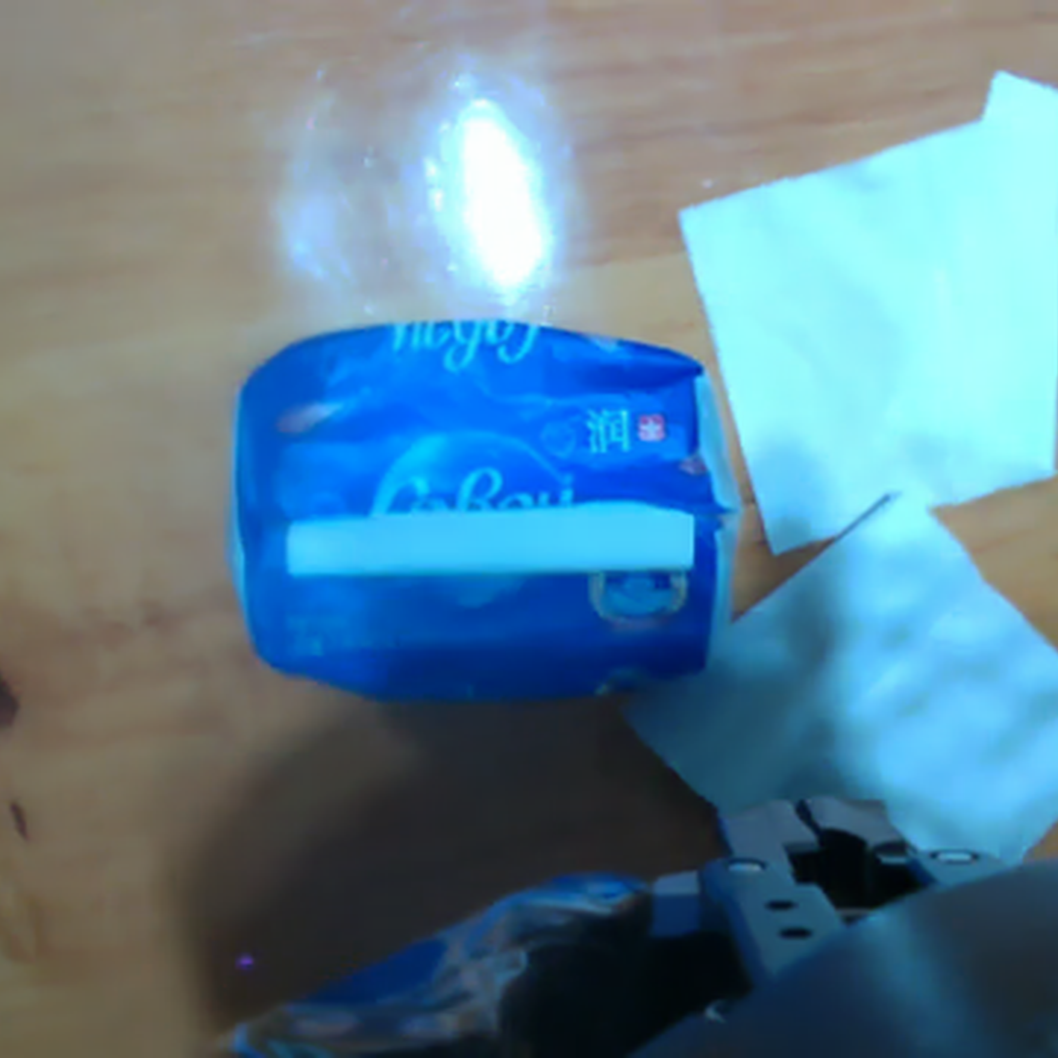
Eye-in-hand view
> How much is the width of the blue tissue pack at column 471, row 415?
14.4 centimetres
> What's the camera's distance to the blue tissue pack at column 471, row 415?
39.1 centimetres
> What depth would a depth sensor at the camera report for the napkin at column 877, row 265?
43.0 centimetres
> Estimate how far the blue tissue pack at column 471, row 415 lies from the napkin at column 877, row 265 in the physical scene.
14.4 centimetres
